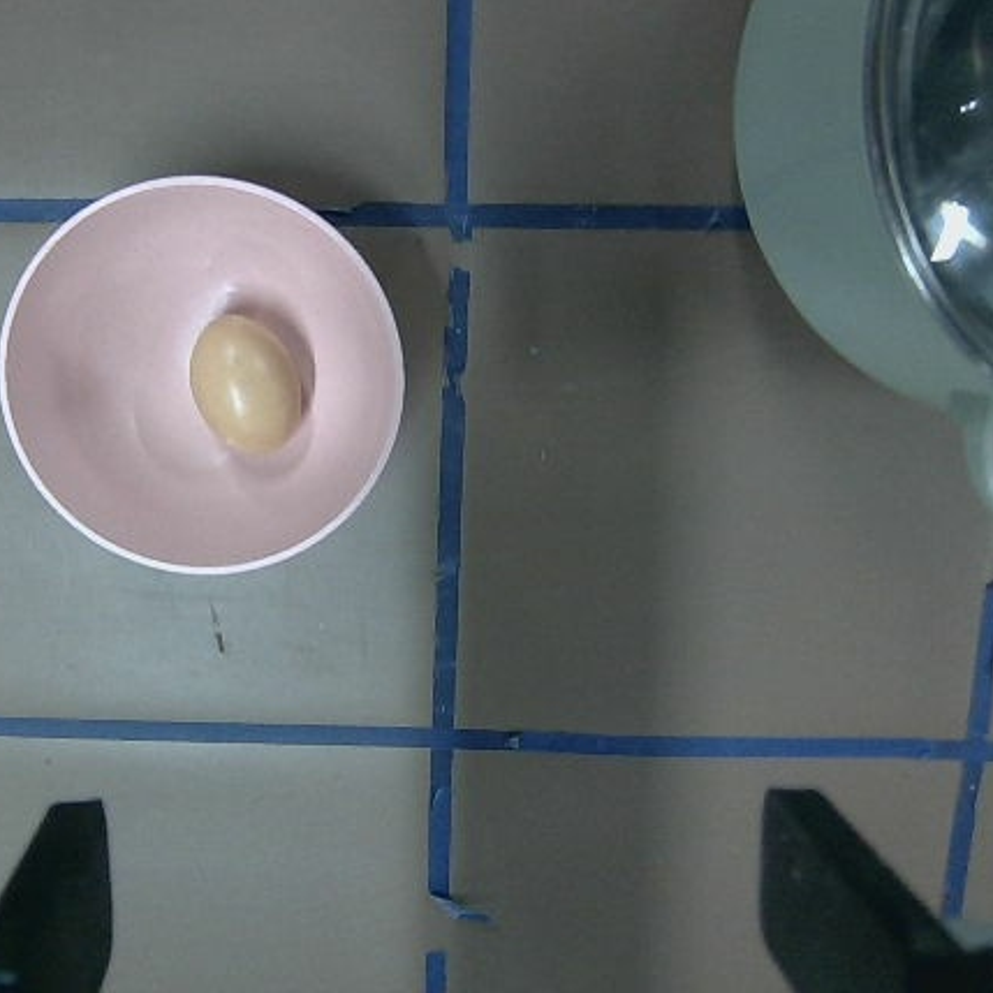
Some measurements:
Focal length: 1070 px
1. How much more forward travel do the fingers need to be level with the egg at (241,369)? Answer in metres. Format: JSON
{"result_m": 0.270}
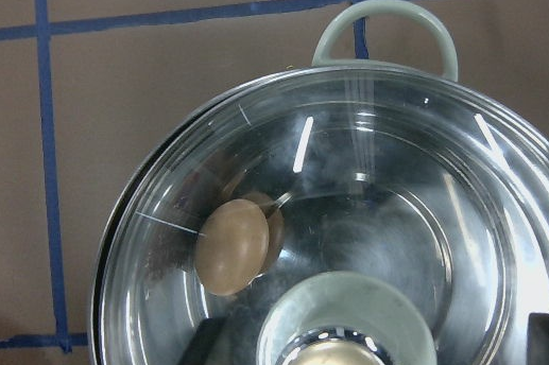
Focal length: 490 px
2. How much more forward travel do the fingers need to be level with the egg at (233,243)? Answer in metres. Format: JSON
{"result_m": 0.128}
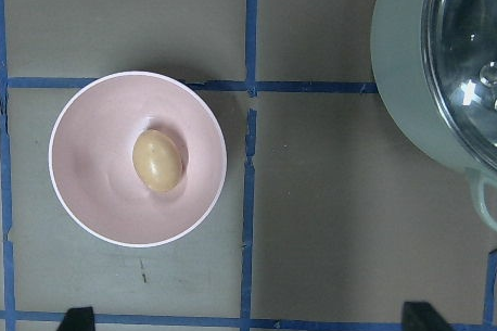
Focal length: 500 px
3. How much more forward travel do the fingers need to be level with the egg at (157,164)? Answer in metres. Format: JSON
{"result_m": 0.291}
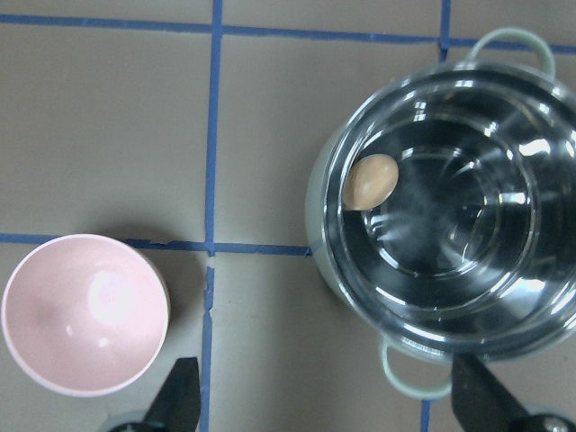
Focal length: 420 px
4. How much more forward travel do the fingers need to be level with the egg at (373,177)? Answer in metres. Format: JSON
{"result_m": 0.231}
